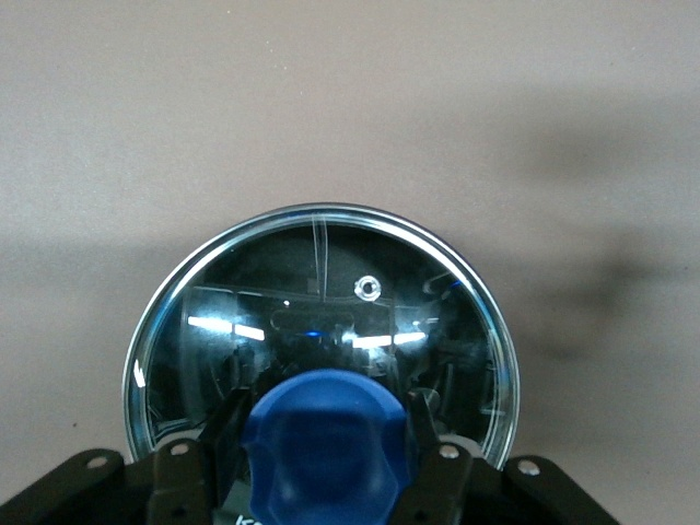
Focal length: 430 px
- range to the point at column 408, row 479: 5.4 in.
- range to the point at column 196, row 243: 10.2 in.
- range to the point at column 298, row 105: 10.0 in.
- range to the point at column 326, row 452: 5.6 in.
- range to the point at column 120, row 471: 4.2 in.
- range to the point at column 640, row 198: 10.7 in.
